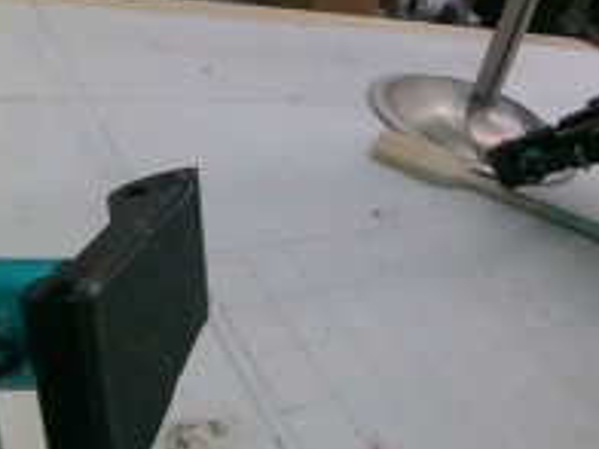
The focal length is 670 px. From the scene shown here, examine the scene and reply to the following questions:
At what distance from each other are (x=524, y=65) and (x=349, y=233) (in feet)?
1.269

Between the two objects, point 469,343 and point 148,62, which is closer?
point 469,343

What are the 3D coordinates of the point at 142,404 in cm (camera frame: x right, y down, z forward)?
(-1.8, 2.0, 8.0)

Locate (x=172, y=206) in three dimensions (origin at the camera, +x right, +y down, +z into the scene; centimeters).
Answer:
(-1.6, -0.3, 8.9)

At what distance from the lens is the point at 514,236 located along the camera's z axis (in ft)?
1.096

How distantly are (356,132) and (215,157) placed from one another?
0.326ft

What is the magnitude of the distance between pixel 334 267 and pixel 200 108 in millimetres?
138

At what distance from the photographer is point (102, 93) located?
35.4 cm

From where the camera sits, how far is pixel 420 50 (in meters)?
0.552

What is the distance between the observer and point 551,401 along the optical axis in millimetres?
242

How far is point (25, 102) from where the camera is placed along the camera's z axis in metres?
0.328

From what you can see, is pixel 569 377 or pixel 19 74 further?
pixel 19 74

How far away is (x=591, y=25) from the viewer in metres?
3.301

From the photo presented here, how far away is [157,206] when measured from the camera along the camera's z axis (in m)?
0.087

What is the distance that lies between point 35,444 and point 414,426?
0.368 ft

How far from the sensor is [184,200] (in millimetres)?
93

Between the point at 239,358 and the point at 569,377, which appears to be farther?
the point at 569,377
